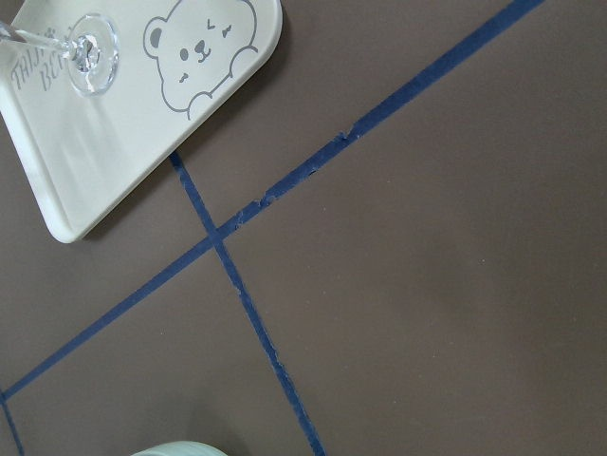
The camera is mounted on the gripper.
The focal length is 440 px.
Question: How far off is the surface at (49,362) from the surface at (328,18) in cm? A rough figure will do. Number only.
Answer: 44

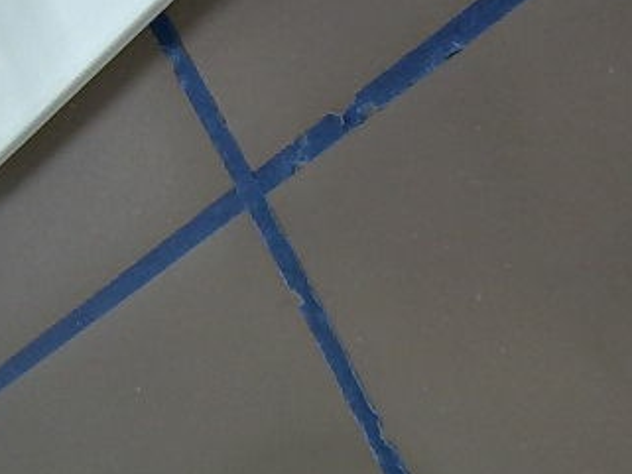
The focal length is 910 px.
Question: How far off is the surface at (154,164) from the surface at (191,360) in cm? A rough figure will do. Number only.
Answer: 8

